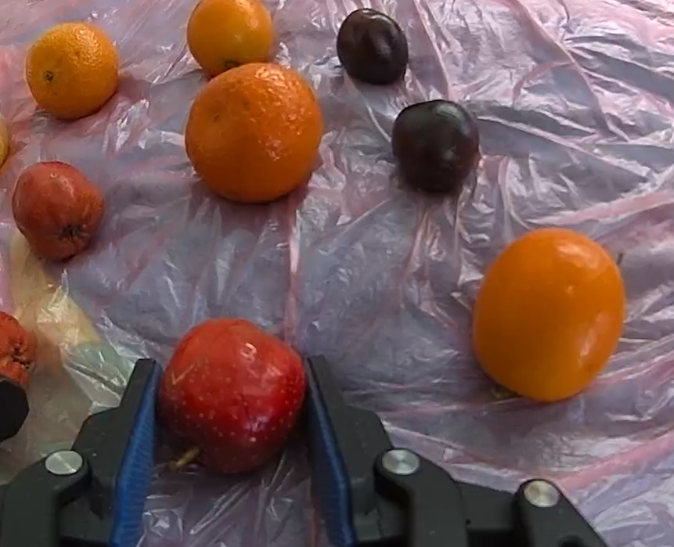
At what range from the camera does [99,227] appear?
14.4 cm

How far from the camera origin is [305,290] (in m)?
0.127

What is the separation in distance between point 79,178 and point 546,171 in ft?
0.489

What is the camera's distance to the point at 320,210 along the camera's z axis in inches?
5.59

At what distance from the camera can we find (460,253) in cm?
13.0

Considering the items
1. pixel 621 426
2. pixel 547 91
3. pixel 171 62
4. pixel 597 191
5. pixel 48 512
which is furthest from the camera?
pixel 171 62

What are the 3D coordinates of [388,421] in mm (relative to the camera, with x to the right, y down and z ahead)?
(13, 34, 108)

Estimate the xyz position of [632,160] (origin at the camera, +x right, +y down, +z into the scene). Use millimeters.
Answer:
(104, -36, 140)

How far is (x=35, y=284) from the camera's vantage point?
134 millimetres

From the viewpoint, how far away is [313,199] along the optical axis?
0.475 feet

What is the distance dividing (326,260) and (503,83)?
97 mm

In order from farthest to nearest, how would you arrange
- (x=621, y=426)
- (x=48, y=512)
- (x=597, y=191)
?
(x=597, y=191), (x=621, y=426), (x=48, y=512)

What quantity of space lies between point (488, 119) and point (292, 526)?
0.444 feet

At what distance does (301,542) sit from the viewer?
0.092m

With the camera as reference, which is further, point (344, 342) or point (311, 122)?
point (311, 122)

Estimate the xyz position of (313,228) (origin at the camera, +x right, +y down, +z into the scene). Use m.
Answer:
(-0.007, -0.013, 0.139)

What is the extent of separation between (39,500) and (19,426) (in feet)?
0.159

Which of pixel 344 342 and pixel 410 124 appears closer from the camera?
pixel 344 342

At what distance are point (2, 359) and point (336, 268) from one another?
9.2 centimetres

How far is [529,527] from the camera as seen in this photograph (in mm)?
67

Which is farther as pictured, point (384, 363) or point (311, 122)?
point (311, 122)

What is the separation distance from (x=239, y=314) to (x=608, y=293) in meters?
0.093

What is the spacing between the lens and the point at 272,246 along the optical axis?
137mm
